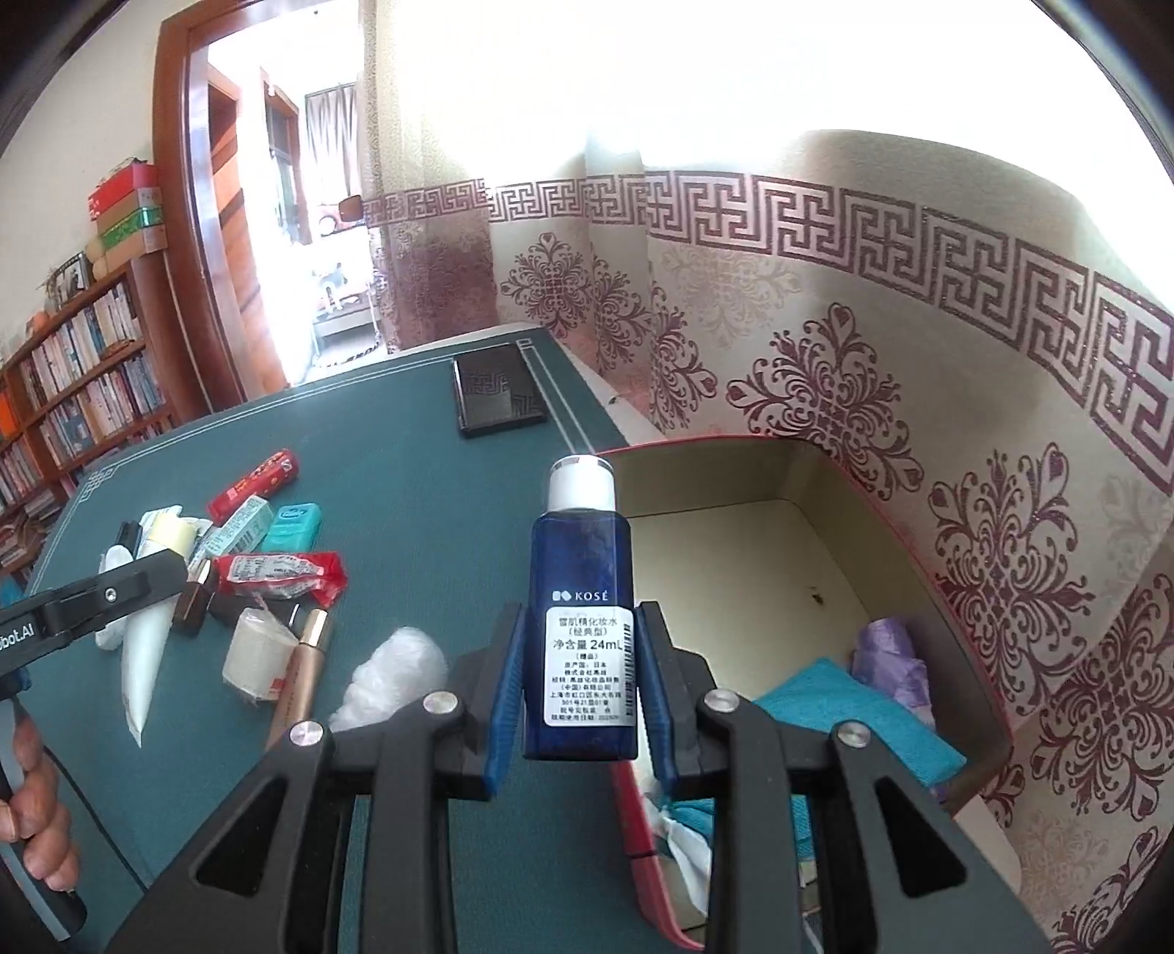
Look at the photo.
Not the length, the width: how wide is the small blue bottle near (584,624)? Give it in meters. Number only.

0.026

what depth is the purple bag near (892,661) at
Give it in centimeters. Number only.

17.8

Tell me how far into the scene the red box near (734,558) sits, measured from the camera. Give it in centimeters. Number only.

27.2

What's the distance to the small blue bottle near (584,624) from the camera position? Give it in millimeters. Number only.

108

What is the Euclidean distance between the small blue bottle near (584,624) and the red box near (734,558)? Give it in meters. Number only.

0.191

